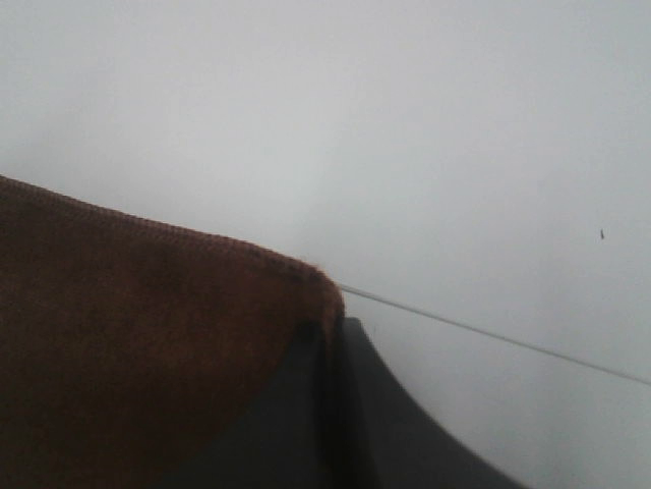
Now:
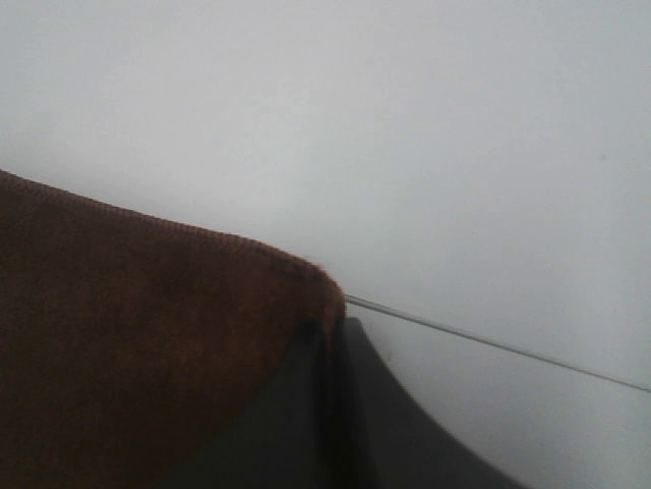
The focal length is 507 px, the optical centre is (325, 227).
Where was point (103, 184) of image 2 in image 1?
[168, 207]
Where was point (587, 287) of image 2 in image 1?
[517, 281]
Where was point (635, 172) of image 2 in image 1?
[560, 196]
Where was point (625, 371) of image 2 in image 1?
[540, 339]
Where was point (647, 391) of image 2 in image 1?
[556, 353]
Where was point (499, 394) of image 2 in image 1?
[450, 354]
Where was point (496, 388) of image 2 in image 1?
[448, 350]
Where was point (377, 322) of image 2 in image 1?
[366, 305]
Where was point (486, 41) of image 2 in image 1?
[454, 92]
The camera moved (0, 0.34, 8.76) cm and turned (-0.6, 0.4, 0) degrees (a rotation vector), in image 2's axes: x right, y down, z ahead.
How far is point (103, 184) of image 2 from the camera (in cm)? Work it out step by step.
Same point in image 1: (168, 207)
Lens distortion: small
With the camera's turn undone = (168, 207) rotated by (0.6, -0.4, 0) degrees = (164, 202)
Disparity in x = 164 - 103 = 61 px
Pixels from centre = 164 - 325 = -161 px
Depth = (focal length * move right - pixels from centre * move ahead) / disparity = (507 * 0 - (-161) * 8.76) / 61 = (0 - (-1410.36)) / 61 = 1410.36 / 61 = 23.1 cm
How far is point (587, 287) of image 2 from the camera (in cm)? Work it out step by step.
Same point in image 1: (517, 281)
Lens distortion: small
With the camera's turn undone = (517, 281) rotated by (0.6, -0.4, 0) degrees = (513, 276)
Disparity in x = 513 - 587 = -74 px
Pixels from centre = 513 - 325 = 188 px
Depth = (focal length * move right - pixels from centre * move ahead) / disparity = (507 * 0 - 188 * 8.76) / (-74) = (0 - 1646.88) / (-74) = -1646.88 / (-74) = 22.3 cm
